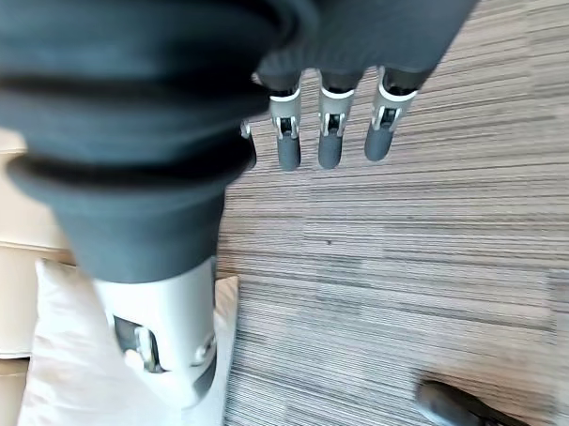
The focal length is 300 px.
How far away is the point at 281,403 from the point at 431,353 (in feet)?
1.096

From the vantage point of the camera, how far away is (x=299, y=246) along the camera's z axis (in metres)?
0.723

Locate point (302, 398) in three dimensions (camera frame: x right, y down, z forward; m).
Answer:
(0.040, 0.399, 0.628)

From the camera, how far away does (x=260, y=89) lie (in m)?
0.067

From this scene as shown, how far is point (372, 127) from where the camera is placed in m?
0.164

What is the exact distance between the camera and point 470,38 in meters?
0.684

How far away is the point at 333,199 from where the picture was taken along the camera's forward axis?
28.27 inches

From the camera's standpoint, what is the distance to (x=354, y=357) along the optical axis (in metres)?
0.609

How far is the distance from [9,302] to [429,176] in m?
0.859

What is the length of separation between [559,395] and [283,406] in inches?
19.23

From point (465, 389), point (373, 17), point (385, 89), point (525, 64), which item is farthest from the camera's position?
point (525, 64)

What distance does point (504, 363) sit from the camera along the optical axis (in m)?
0.508

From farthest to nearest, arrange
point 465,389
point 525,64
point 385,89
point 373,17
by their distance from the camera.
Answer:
point 525,64, point 465,389, point 385,89, point 373,17

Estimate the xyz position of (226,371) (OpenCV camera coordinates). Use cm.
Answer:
(-13.7, 37.8, 69.2)

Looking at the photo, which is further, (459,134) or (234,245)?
(234,245)

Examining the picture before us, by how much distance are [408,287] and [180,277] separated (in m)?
0.617

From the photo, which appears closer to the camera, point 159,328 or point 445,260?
point 159,328

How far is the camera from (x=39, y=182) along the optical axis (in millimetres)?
48

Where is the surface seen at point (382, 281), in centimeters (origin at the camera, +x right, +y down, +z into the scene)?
(20.4, 14.4, 62.3)

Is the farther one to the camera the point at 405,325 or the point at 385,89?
the point at 405,325

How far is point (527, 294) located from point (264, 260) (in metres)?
0.521

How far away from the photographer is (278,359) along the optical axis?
0.671m

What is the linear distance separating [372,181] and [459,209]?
0.181 metres
